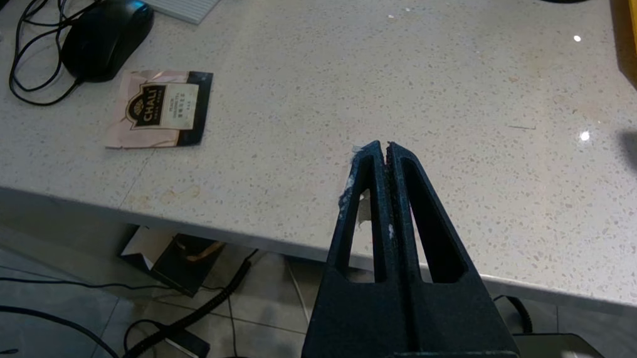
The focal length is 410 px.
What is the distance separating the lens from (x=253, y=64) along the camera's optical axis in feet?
1.404

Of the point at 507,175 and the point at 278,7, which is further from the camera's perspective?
the point at 278,7

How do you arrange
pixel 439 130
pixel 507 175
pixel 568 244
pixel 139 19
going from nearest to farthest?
pixel 568 244, pixel 507 175, pixel 439 130, pixel 139 19

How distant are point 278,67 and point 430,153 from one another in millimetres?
179

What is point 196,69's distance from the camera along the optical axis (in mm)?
431

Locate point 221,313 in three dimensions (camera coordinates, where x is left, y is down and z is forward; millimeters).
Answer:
(256, 360, 1118)

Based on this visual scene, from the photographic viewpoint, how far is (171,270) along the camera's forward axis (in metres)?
1.006

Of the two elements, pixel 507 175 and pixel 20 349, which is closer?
pixel 507 175

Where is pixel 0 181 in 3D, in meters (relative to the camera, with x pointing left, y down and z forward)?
(0.284, 0.002, 0.385)

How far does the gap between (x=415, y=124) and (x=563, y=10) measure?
0.239 metres

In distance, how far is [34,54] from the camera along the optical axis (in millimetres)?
454

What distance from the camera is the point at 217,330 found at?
1.096 m

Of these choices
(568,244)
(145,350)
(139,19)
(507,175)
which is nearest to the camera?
(568,244)

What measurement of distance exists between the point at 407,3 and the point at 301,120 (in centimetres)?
19.8

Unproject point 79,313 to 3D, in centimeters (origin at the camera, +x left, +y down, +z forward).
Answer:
(63.7, 36.2, 114.2)

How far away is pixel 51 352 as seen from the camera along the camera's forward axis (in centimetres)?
112.9

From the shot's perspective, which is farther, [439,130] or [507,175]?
[439,130]

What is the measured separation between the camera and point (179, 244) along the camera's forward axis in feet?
3.361

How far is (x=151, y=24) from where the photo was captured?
461mm

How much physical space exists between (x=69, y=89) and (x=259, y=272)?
0.833 meters

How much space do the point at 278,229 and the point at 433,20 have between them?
11.43 inches

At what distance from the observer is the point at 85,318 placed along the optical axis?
113.6 cm

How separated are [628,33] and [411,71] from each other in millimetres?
248
